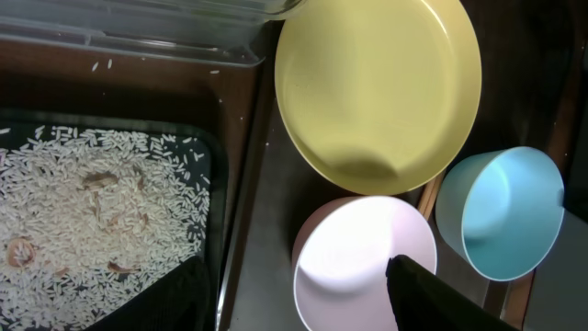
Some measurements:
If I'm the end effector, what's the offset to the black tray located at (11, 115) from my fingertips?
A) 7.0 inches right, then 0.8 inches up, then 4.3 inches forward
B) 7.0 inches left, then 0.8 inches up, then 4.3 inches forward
B) 7.0 inches left, then 0.8 inches up, then 4.3 inches forward
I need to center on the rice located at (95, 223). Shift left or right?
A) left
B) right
A) left
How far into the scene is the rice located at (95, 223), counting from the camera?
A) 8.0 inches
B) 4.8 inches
A) 8.0 inches
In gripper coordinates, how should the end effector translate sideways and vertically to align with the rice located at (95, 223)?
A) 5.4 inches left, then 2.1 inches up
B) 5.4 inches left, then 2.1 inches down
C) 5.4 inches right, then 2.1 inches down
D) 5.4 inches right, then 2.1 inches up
B) 5.4 inches left, then 2.1 inches down
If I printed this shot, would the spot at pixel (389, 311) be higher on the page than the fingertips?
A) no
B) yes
A) no
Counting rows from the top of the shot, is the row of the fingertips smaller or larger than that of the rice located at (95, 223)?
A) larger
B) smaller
A) larger
